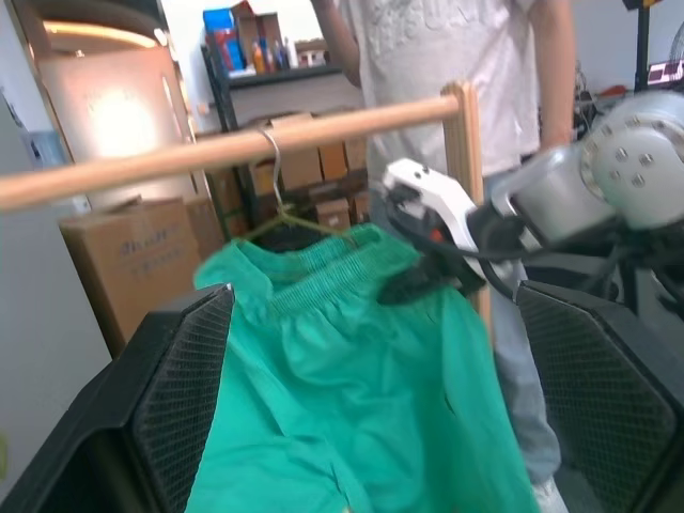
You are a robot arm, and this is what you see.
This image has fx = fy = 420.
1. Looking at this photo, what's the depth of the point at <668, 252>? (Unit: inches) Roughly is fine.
10 in
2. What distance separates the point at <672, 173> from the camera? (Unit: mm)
220 mm
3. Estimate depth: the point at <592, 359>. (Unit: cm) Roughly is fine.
7 cm
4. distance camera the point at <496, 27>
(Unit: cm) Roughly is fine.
81 cm
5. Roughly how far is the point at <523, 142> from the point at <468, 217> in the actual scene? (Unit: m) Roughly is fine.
0.65 m
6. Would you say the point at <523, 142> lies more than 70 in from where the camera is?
No
